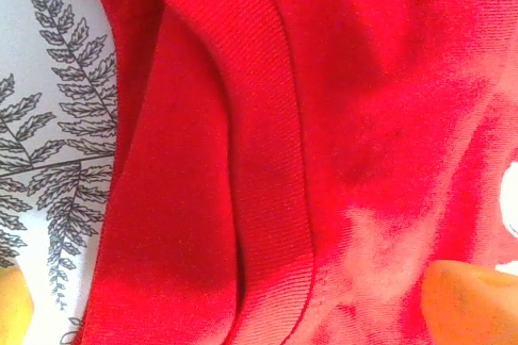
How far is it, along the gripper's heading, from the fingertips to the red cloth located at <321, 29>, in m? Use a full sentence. In the gripper's forward direction, the gap from the tips to the red cloth located at <321, 29> measures 0.024 m.
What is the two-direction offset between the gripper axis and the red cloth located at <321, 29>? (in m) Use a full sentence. To center the red cloth located at <321, 29> on the tool axis, the gripper moves 0.022 m to the right and 0.052 m up.
